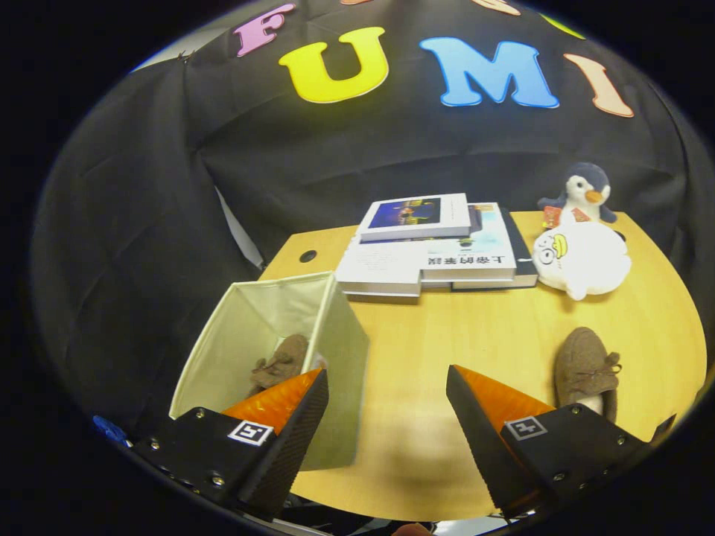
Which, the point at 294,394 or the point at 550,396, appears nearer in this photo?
the point at 294,394

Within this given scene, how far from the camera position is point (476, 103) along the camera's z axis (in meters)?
0.444

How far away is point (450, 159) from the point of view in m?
0.594

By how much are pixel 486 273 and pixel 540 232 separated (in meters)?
0.288

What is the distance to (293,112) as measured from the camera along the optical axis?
59.6cm

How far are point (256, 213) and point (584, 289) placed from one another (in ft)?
3.474

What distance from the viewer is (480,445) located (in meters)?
0.067

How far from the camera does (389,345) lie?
384 mm

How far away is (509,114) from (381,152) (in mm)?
399

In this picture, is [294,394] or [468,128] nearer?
[294,394]

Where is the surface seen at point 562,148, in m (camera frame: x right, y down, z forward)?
(0.556, -0.404, 0.418)

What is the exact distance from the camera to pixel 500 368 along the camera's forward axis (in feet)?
0.916

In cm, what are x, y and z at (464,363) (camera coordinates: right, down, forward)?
(15.4, 16.2, 31.0)

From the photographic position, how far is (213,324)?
1.022ft

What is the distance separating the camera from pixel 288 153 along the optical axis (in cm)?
70.8

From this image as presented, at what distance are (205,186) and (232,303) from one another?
2.539ft

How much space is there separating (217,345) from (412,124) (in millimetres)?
726

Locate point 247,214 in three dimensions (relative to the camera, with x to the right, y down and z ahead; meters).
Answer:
(-0.468, -0.258, 0.940)

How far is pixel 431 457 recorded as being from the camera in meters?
0.214

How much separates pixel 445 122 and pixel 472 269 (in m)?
0.486

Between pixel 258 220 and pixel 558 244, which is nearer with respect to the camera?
pixel 558 244

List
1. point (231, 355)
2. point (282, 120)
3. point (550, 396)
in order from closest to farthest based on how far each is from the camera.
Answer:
point (550, 396), point (231, 355), point (282, 120)

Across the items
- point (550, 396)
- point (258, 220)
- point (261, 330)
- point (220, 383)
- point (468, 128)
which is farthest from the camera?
point (258, 220)
